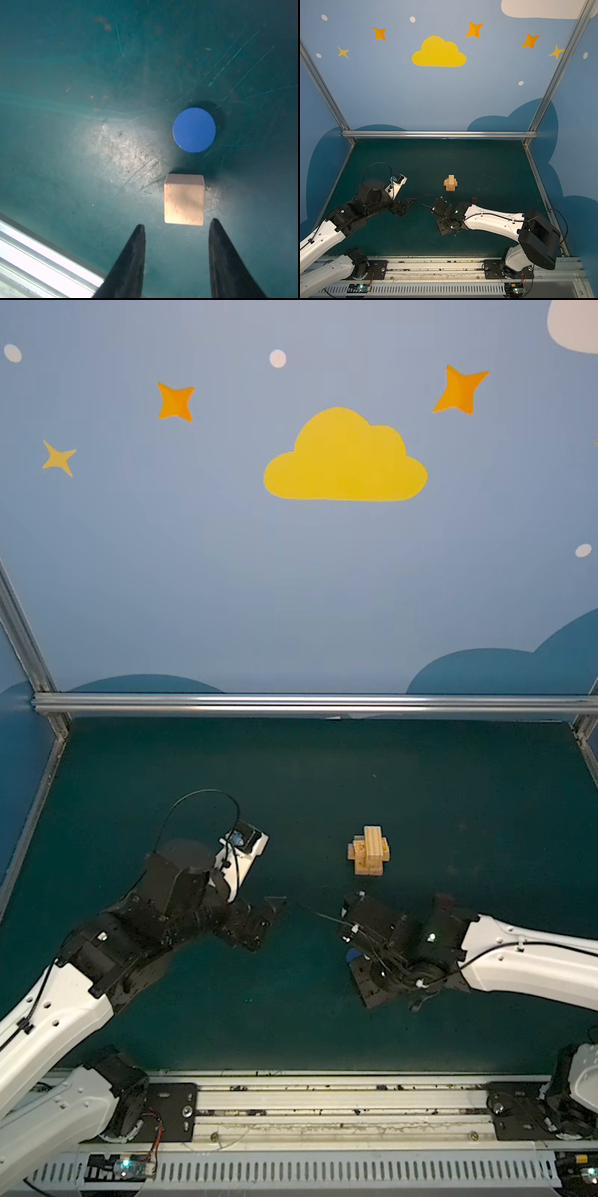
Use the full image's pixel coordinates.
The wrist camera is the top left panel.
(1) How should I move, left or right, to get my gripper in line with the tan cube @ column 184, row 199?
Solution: right
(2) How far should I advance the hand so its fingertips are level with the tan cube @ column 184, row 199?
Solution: 2.8 centimeters
